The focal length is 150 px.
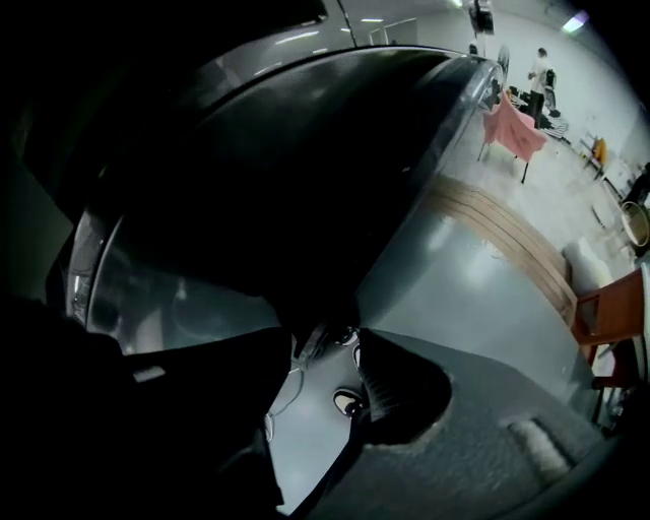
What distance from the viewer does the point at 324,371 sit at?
0.584 m

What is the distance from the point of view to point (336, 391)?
533mm

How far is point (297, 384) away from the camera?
589mm

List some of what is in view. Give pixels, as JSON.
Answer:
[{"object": "grey-green floor", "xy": [488, 296]}]
